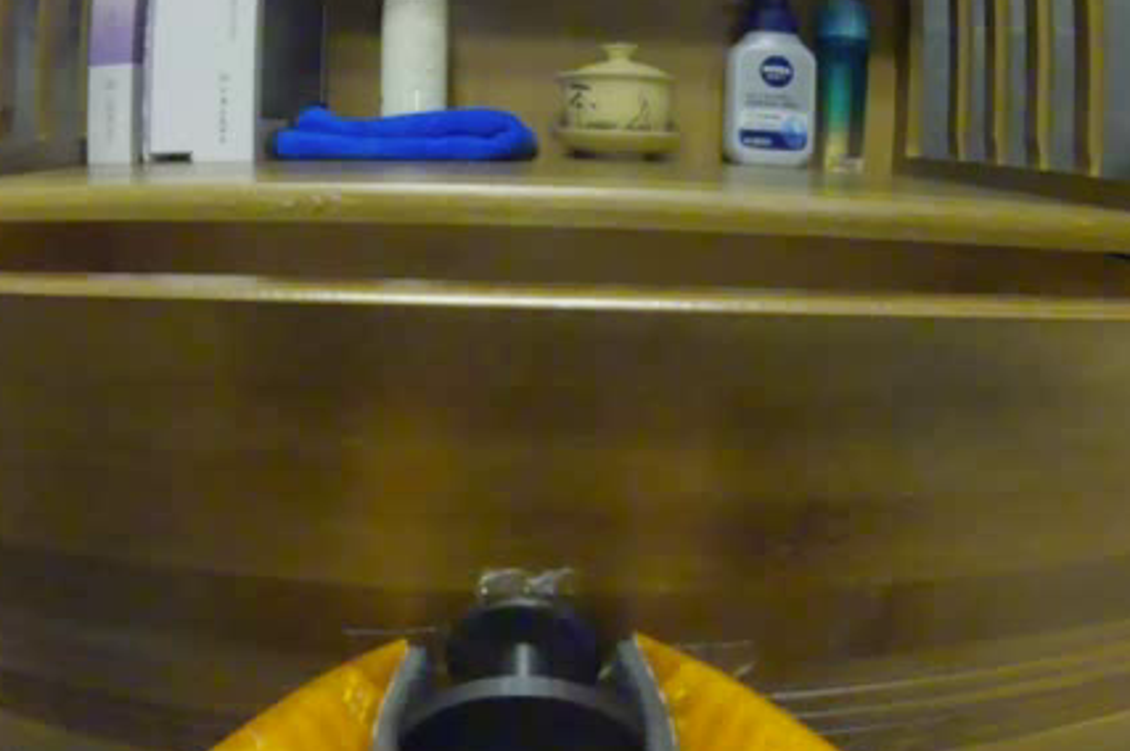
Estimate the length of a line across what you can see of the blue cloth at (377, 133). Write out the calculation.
Physical size ≈ 13.8 cm
Edges: (279, 133), (530, 133)
Size in pixels = 530 − 279 = 251 px
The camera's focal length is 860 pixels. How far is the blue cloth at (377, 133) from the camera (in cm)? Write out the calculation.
Depth = focal length × physical size ÷ size in pixels = 860 × 13.8 ÷ 251 = 47.3 cm
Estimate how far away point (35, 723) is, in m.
0.142
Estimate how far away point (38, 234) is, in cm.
28.3
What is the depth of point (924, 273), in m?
0.282
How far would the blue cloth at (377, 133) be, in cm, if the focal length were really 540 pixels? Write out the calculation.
Depth = focal length × physical size ÷ size in pixels = 540 × 13.8 ÷ 251 = 29.7 cm
